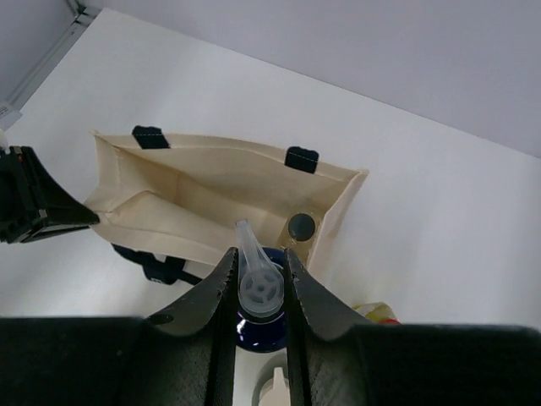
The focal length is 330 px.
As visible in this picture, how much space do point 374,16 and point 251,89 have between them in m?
0.287

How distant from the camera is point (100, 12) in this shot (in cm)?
82.0

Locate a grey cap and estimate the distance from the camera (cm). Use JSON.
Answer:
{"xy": [301, 226], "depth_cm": 43.4}

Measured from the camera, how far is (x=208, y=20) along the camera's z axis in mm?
715

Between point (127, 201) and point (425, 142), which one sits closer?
point (127, 201)

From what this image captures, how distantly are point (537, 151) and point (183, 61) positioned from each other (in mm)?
777

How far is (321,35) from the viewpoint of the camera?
631mm

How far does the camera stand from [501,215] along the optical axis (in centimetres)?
63.1

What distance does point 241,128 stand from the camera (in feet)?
2.276

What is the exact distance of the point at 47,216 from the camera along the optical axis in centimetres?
36.7

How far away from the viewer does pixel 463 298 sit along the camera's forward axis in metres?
0.577

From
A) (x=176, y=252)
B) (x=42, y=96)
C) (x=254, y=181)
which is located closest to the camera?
(x=176, y=252)

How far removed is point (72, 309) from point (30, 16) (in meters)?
0.675

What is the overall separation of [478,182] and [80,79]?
2.881 ft

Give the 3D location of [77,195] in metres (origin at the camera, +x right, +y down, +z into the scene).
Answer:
(-0.376, -0.020, 0.640)

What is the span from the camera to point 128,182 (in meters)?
0.448

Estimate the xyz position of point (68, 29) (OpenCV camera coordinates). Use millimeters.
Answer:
(-513, -448, 830)

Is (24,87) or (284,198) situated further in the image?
(24,87)
